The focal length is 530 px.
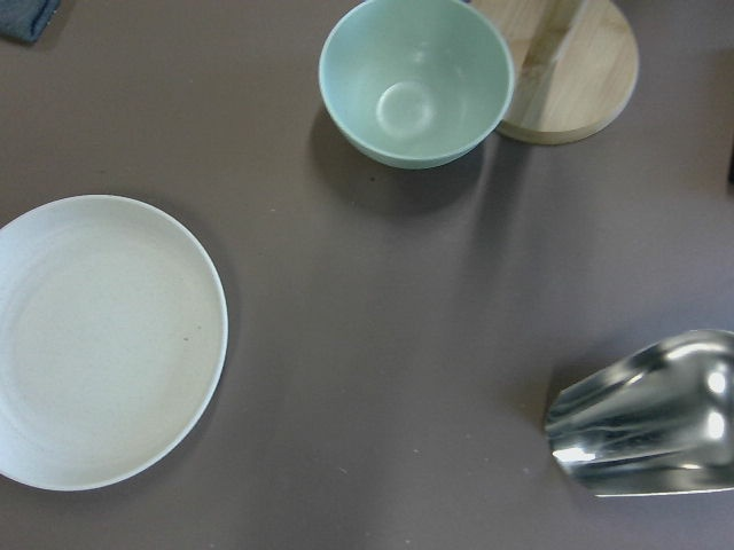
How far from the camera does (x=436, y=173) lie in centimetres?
41.0

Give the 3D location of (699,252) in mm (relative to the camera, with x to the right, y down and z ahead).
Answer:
(245, -15, 392)

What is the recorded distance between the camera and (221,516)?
35.5 centimetres

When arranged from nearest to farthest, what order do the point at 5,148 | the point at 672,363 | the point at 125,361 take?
the point at 672,363, the point at 125,361, the point at 5,148

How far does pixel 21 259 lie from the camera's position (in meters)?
0.386

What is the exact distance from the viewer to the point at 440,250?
0.396 m

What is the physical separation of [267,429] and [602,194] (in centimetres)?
30.2

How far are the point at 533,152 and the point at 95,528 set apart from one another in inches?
16.27

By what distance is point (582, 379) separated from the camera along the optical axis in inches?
14.67

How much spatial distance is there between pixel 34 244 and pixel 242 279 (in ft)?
0.503

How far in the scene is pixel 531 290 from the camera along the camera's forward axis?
387mm

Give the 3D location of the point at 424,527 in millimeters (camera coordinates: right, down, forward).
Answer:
(37, 169, 352)

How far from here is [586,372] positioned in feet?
1.226

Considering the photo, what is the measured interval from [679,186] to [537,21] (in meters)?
0.172

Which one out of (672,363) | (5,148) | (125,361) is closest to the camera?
(672,363)

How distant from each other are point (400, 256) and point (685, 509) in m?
0.257

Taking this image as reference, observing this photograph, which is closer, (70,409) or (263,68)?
(70,409)

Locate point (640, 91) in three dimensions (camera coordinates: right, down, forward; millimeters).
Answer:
(218, -146, 423)

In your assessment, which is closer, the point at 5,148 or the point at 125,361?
the point at 125,361

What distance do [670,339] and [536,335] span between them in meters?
0.085

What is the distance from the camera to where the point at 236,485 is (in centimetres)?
36.0

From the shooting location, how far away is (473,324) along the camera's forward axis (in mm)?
382
